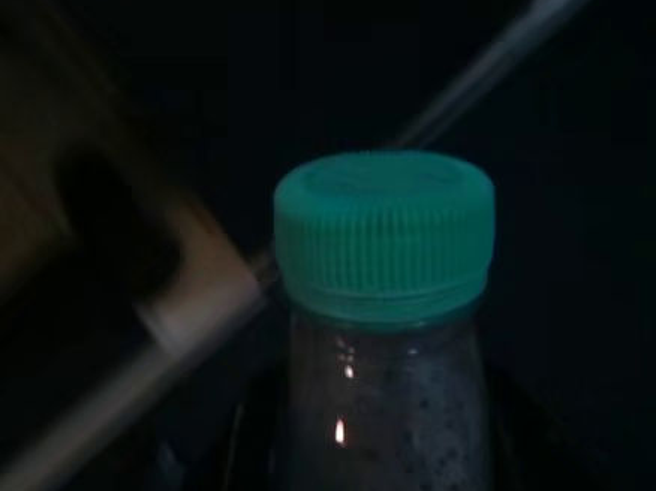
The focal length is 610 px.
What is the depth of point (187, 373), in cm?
66.1
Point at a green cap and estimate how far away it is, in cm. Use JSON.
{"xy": [385, 235], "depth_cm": 6.9}
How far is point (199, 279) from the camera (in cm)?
69.2
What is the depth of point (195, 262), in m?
0.70
